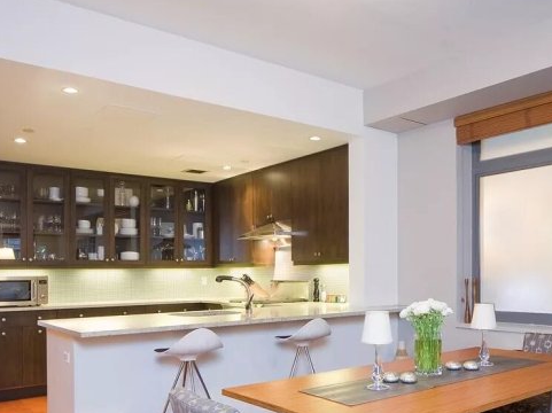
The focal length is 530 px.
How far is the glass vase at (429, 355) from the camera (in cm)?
272.3
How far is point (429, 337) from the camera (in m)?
2.711
